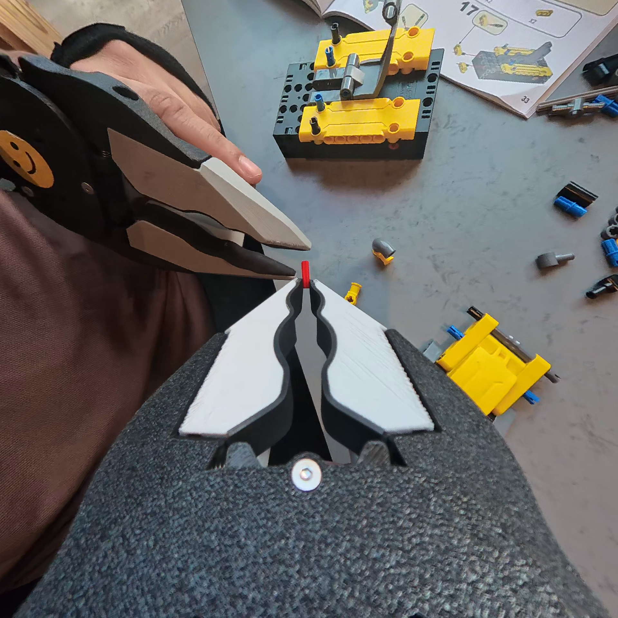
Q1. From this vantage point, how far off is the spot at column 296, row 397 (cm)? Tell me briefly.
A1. Close to 18.8 cm.

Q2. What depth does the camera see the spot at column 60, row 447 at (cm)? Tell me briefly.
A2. The camera is 17.6 cm from the spot at column 60, row 447.

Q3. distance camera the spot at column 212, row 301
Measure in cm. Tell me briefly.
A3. About 31.7 cm from the camera.

